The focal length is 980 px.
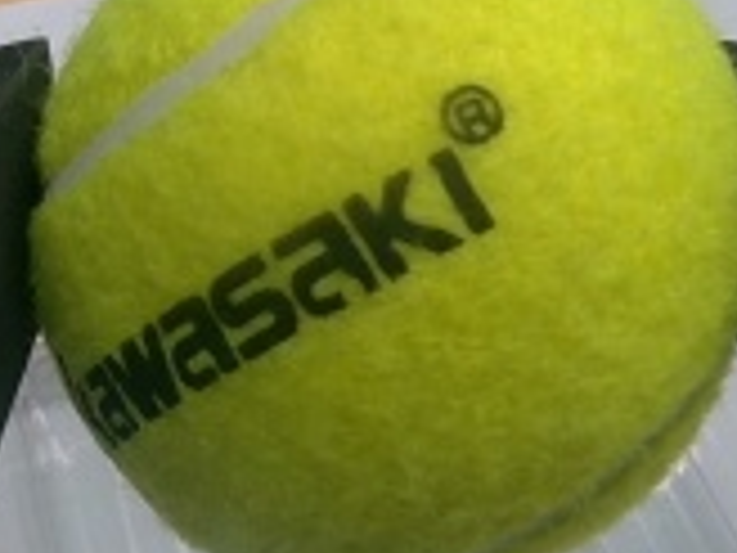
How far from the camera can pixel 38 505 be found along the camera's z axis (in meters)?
0.221

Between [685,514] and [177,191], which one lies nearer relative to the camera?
[177,191]

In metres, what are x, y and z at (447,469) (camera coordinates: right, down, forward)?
(0.006, 0.016, 0.082)

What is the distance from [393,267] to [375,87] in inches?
0.56

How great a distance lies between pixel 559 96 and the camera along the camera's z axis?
77 mm

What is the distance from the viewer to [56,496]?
0.223 m

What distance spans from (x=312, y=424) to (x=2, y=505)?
16.4 cm

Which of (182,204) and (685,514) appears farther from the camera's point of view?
(685,514)

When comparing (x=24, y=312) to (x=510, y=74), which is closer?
(x=510, y=74)

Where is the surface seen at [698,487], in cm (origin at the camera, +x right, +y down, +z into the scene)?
(7.7, 4.9, 23.9)

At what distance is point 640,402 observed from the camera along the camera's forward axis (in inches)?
3.30

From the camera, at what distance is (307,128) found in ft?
0.251

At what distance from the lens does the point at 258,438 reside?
0.084m

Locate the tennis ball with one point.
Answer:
(397, 231)

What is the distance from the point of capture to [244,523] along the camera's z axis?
89 millimetres

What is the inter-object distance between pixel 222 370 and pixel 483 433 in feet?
0.073

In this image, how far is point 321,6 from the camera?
0.077m
